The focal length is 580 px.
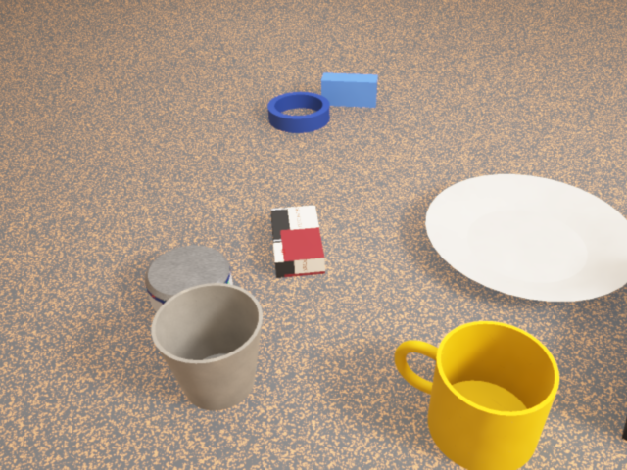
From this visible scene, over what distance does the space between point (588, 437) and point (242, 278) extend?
36.1 centimetres

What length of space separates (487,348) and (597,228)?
276mm

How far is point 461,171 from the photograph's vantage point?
78.7 cm

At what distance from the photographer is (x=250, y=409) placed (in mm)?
496

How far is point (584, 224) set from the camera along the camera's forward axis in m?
0.671

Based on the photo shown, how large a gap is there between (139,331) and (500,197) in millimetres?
451

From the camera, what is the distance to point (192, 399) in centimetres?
49.1

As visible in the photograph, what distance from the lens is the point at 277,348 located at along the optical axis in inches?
21.62

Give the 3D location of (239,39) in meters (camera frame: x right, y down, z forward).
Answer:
(-0.155, -0.410, 1.220)

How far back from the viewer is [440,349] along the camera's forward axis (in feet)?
1.455

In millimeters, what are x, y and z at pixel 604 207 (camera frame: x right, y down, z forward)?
(344, -33, 674)

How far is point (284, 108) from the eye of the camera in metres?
0.945

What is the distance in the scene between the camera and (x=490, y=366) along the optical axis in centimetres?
49.2

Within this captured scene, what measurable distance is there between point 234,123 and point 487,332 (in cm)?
58.0

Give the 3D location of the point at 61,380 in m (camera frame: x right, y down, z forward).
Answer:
(-0.226, 0.131, 0.528)

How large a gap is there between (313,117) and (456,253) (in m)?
0.352

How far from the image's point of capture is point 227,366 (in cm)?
45.1
